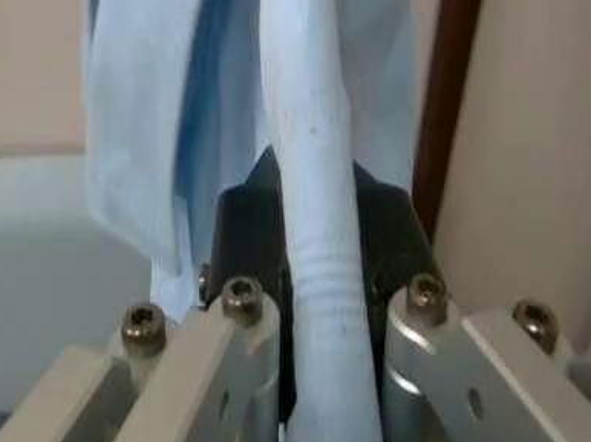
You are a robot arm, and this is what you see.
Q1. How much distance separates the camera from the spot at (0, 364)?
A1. 87.4 centimeters

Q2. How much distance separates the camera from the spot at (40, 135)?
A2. 67.7 centimeters

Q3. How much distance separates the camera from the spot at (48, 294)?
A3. 79.1 centimeters

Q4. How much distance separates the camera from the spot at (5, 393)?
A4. 91.1 centimeters

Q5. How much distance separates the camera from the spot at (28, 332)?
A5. 83.2 centimeters

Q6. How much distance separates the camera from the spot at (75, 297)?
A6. 79.4 centimeters

